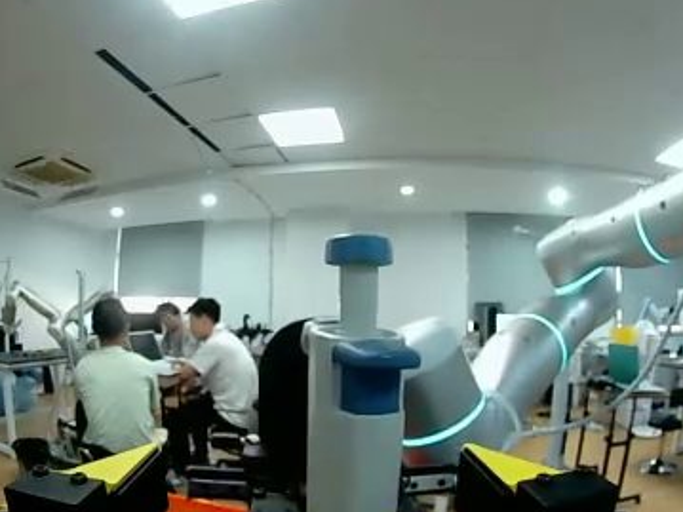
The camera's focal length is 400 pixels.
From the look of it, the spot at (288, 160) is 3.86 meters from the camera.
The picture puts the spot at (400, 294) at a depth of 5.26 meters.
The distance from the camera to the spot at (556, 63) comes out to 2.11 meters.
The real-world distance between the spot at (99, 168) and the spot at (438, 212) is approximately 4.21 meters.
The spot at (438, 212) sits 5.40 meters from the camera.
